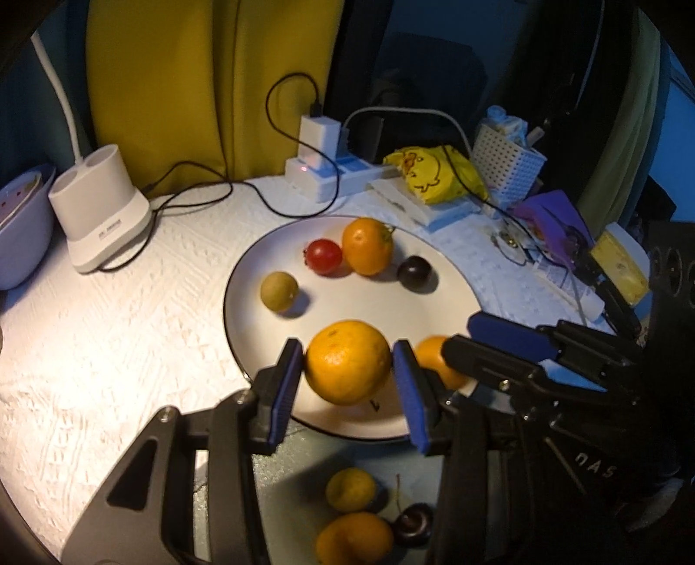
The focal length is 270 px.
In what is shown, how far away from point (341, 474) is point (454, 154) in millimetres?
382

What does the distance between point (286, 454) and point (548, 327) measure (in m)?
0.168

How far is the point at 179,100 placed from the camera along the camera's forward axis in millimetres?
175

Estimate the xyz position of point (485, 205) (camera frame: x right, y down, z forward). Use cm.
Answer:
(20.8, -11.2, 34.7)

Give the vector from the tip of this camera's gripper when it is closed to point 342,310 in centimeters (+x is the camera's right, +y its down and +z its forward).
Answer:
(-0.2, -1.3, 5.8)

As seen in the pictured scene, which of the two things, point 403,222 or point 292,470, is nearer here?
point 292,470

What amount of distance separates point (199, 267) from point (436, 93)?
501 mm

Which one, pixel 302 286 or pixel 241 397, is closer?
pixel 241 397

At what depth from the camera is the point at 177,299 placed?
0.558 ft

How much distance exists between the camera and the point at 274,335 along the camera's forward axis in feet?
0.533

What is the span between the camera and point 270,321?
16.8 centimetres

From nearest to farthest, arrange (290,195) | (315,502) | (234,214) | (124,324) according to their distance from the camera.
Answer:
(315,502) → (124,324) → (234,214) → (290,195)

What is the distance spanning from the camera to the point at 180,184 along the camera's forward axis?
260 millimetres

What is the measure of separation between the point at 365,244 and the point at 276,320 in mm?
81

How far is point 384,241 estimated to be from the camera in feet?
0.635

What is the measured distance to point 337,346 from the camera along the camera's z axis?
0.362 feet

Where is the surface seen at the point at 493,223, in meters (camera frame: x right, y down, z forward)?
(0.213, -0.082, 0.337)

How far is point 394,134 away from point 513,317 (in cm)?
25.2

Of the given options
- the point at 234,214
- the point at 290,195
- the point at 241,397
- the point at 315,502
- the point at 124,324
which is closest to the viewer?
the point at 241,397

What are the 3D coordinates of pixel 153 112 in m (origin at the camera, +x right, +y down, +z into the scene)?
(-0.191, -0.166, 0.171)

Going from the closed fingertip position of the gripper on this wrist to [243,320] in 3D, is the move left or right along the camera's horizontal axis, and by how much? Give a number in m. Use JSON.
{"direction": "left", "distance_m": 0.061}

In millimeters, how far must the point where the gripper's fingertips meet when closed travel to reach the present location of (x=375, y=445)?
62

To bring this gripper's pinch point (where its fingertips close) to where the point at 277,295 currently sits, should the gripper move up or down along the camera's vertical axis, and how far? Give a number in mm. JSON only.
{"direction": "up", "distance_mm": 25}

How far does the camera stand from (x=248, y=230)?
23.5cm

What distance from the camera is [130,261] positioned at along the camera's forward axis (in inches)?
7.04

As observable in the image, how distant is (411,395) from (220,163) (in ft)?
1.023

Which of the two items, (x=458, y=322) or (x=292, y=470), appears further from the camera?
(x=458, y=322)
